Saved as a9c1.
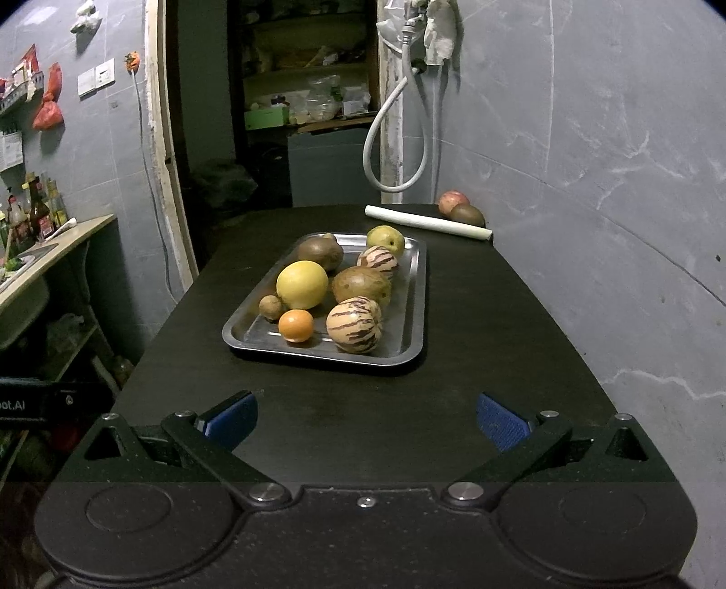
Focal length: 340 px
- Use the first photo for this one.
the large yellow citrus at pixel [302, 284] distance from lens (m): 0.359
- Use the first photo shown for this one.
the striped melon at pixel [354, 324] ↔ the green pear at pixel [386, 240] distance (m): 0.188
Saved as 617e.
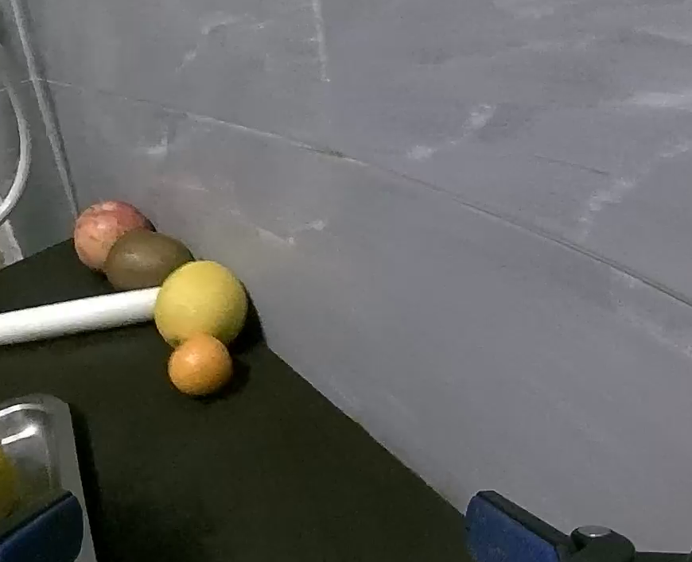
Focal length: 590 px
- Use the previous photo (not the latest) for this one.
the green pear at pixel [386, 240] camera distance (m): 0.446
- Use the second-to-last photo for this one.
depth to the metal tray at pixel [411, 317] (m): 0.359
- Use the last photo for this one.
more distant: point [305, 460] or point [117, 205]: point [117, 205]
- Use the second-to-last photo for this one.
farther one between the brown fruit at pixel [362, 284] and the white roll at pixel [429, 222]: white roll
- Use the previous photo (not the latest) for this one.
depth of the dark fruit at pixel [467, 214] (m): 0.572
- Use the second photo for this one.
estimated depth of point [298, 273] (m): 0.304
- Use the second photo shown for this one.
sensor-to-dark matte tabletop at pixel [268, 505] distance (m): 0.264
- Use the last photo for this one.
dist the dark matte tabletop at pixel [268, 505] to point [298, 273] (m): 0.117
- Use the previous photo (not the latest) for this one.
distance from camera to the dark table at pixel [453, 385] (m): 0.287
